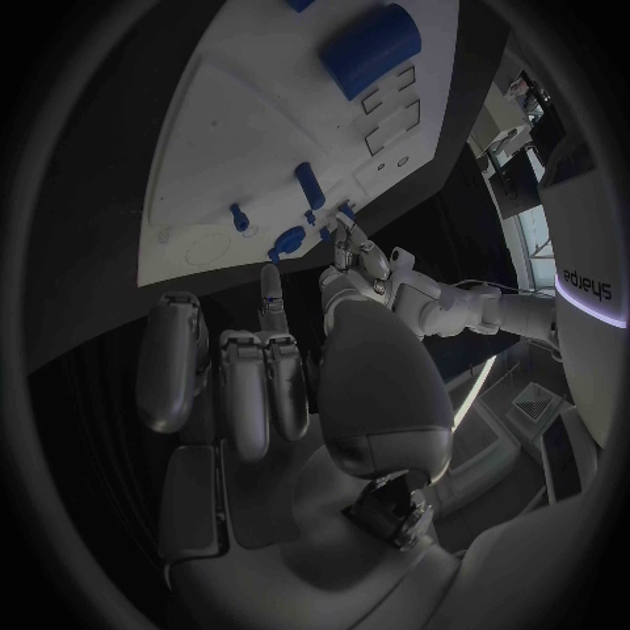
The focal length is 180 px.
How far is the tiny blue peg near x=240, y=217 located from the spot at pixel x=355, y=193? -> Somewhere around 222 millimeters.
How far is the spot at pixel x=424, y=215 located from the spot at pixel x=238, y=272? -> Somewhere around 1312 millimeters.
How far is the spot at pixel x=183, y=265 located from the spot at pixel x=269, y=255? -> Somewhere around 166 millimeters.
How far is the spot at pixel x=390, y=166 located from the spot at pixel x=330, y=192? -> Somewhere around 109 millimeters.
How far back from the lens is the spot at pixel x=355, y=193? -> The spot at pixel x=355, y=193 sits about 280 millimeters away.
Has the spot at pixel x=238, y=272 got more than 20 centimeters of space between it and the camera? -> Yes.
